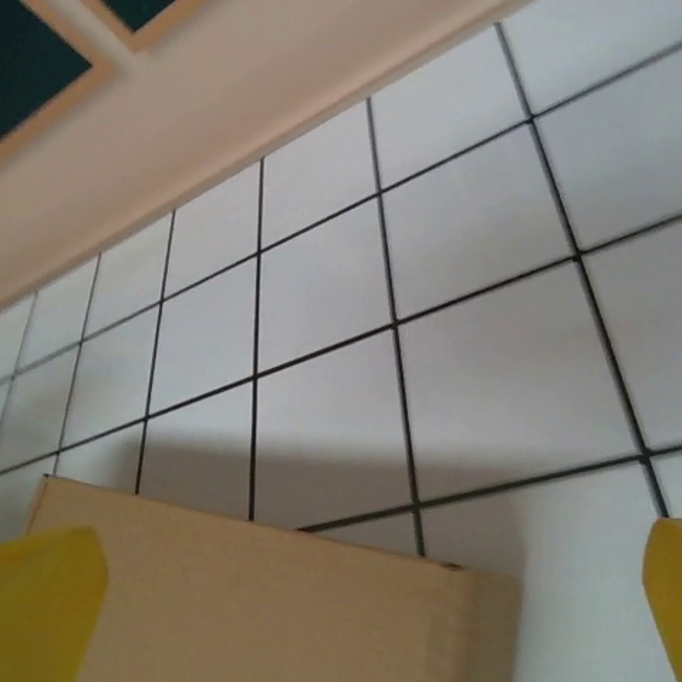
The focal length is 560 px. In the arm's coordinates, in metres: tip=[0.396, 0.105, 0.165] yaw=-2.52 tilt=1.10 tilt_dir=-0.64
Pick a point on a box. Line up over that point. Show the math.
Box: at (213, 597)
Spot straight below the gripper: (589, 625)
Offset right in the picture ≈ -0.142 m
Offset up in the picture ≈ 0.015 m
Picture right, in the arm's axes = (cos(yaw), sin(yaw)) = (cos(-2.52), sin(-2.52)) = (-0.813, -0.582)
Picture up, in the arm's axes = (-sin(yaw), cos(yaw)) = (0.582, -0.813)
Move = offset right · picture right + offset up · picture up = -0.142 · (-0.813, -0.582) + 0.015 · (0.582, -0.813) = (0.124, 0.070) m
New position = tip + move = (0.396, 0.105) + (0.124, 0.070) = (0.520, 0.175) m
Distance to move = √(0.124² + 0.070²) = 0.142 m
Already lined up (within 0.02 m)? 0.142 ≥ 0.02, so no
